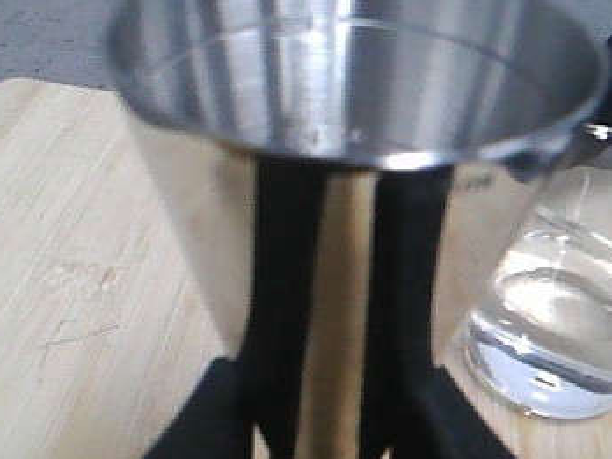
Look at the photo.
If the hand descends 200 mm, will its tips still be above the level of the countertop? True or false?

False.

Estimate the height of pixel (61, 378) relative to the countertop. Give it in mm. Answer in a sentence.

Relative to the countertop, the height of pixel (61, 378) is 19 mm.

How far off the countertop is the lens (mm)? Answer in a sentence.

The lens's height over the countertop is 186 mm.

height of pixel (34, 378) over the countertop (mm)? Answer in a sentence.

Measured up from the countertop, pixel (34, 378) is at 19 mm.

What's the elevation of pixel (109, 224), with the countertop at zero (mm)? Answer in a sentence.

Measured up from the countertop, pixel (109, 224) is at 19 mm.

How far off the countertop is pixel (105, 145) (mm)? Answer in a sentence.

Pixel (105, 145) is 18 mm above the countertop.

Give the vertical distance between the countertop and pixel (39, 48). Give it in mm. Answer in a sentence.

Relative to the countertop, the height of pixel (39, 48) is 0 mm.

